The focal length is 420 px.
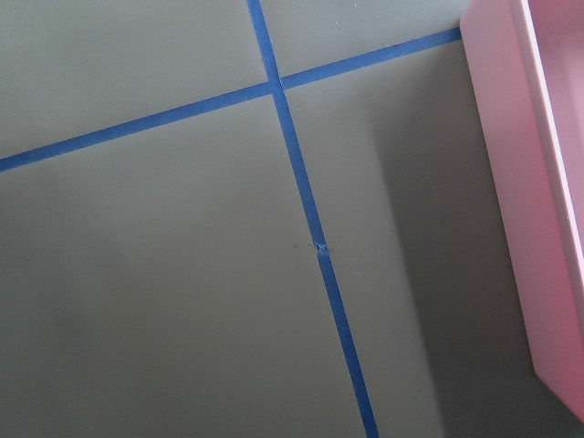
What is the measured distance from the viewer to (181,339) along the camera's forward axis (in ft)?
1.144

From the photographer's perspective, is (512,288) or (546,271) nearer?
(546,271)

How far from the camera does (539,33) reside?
0.326m

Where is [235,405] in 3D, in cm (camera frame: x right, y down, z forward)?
(-4.7, 15.2, 35.1)

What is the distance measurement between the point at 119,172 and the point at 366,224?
203 millimetres

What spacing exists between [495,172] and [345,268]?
137 millimetres

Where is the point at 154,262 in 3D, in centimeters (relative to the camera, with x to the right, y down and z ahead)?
(-11.2, 3.3, 34.5)

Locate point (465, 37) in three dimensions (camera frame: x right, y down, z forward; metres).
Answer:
(0.131, -0.139, 0.321)

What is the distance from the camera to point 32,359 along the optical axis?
0.352 meters

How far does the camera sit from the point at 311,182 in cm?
33.8

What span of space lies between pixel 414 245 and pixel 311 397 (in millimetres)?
150

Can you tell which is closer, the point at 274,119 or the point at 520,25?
the point at 520,25

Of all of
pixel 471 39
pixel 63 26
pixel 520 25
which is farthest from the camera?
pixel 63 26

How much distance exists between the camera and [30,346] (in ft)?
1.154

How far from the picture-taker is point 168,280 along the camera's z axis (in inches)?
13.62

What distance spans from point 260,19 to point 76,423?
14.34 inches

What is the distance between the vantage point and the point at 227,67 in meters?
0.334

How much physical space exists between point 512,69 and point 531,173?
6.5 centimetres

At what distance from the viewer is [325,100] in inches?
13.16

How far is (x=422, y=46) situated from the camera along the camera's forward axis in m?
0.330

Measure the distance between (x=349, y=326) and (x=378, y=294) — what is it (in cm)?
3.5

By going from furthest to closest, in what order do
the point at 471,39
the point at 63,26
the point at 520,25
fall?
1. the point at 63,26
2. the point at 471,39
3. the point at 520,25
